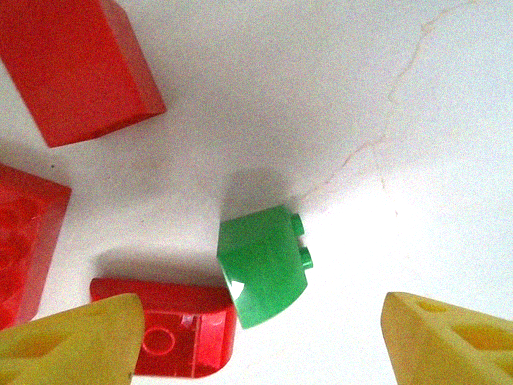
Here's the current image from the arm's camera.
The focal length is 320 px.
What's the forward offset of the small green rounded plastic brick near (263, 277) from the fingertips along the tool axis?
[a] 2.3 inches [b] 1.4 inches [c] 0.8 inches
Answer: [c]
